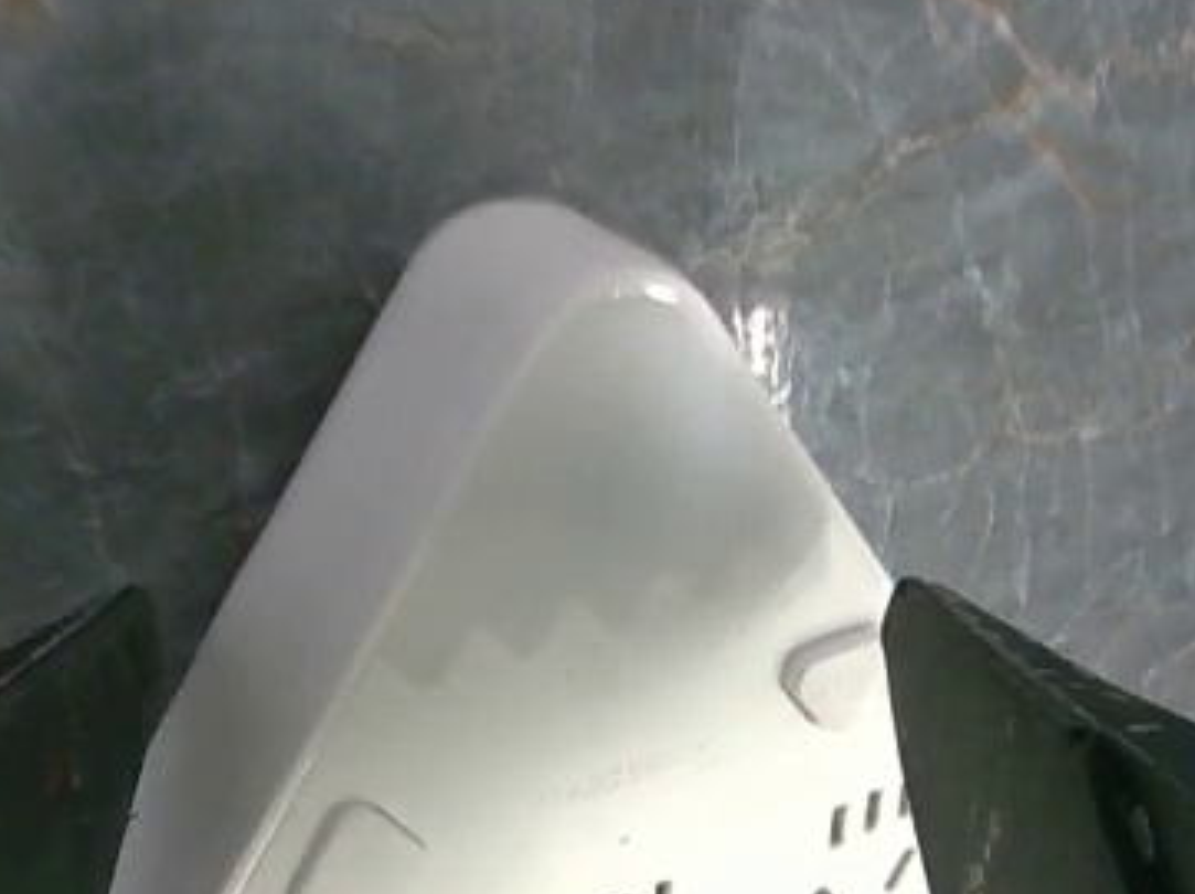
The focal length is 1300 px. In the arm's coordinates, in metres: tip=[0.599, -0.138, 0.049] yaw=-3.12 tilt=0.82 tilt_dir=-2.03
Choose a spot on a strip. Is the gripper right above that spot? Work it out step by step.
Strip: pixel (547, 799)
Going straight down, the gripper lands at: (517, 597)
Gap right in the picture ≈ 0.001 m
Gap up in the picture ≈ -0.024 m
Picture right, in the arm's axes = (cos(yaw), sin(yaw)) = (cos(-3.12), sin(-3.12)) = (-1.000, -0.022)
Picture up, in the arm's axes = (-sin(yaw), cos(yaw)) = (0.022, -1.000)
Move = gap right * picture right + gap up * picture up = 0.001 * (-1.000, -0.022) + (-0.024) * (0.022, -1.000) = (-0.002, 0.024) m
Goal = tip + move = (0.599, -0.138) + (-0.002, 0.024) = (0.597, -0.114) m
Length of the move = sqrt((-0.002)^2 + 0.024^2) = 0.024 m
Lined up (within 0.02 m)? 0.024 >= 0.02, so no
